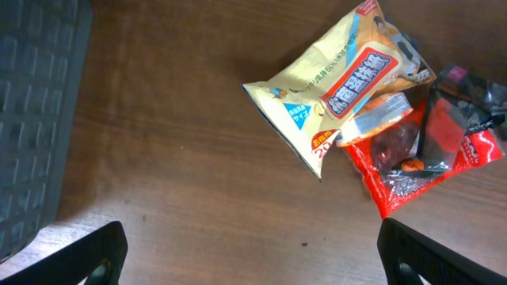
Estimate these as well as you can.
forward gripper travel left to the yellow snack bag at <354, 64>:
22.8 centimetres
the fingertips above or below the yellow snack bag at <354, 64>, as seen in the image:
Below
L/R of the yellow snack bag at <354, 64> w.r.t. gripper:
Right
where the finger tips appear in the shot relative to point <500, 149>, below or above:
Below
